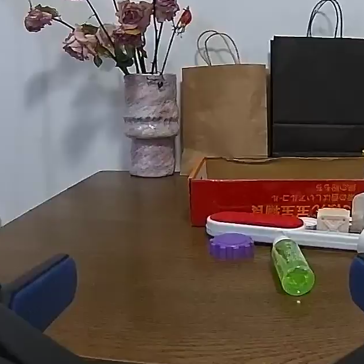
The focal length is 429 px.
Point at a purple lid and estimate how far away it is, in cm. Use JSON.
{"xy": [231, 246], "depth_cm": 49.8}
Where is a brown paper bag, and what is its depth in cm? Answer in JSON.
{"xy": [224, 108], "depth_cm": 101.2}
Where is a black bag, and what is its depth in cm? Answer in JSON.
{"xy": [326, 96], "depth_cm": 94.2}
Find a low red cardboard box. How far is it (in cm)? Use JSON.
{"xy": [274, 206], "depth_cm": 60.2}
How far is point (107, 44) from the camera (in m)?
0.946
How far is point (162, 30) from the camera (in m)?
1.055
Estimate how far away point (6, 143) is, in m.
1.140
